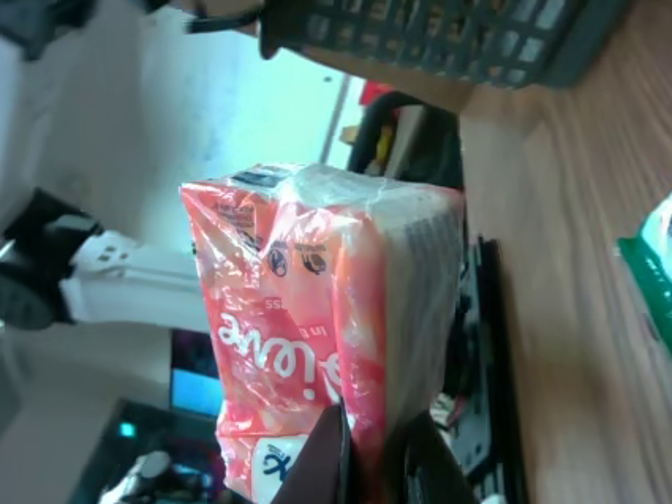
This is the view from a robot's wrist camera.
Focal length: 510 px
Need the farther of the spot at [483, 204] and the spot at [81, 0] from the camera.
the spot at [483, 204]
